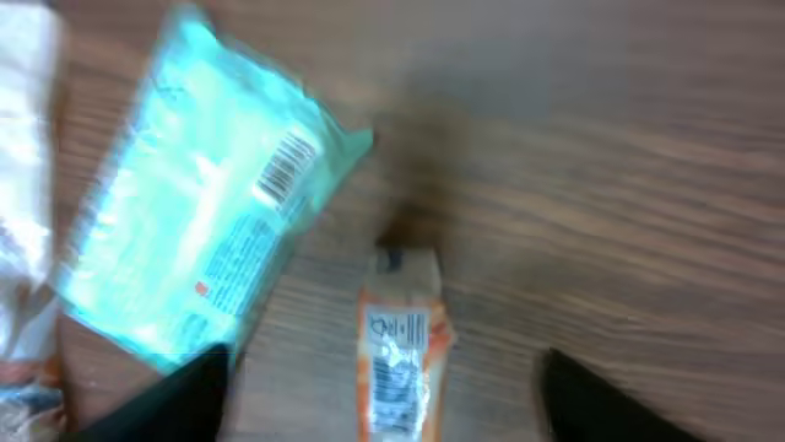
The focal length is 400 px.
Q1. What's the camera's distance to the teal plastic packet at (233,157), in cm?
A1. 14.3 cm

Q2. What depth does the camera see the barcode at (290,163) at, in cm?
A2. 14.2 cm

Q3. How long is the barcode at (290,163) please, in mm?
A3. 24 mm

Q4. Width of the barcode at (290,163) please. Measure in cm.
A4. 1.2 cm

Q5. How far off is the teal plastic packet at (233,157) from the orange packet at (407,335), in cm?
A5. 8.8 cm

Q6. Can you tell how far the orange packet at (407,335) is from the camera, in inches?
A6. 4.5 in

